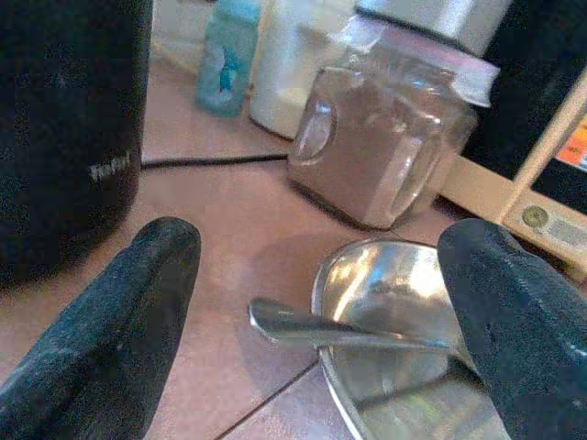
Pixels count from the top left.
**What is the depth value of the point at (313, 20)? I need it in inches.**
approximately 14.7 inches

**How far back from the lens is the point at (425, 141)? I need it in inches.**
approximately 10.3 inches

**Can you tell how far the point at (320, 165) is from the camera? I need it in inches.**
approximately 11.9 inches

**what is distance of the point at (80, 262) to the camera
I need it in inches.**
approximately 7.4 inches

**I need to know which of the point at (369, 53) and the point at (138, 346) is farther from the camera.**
the point at (369, 53)

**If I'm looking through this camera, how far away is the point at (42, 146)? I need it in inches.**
approximately 5.5 inches

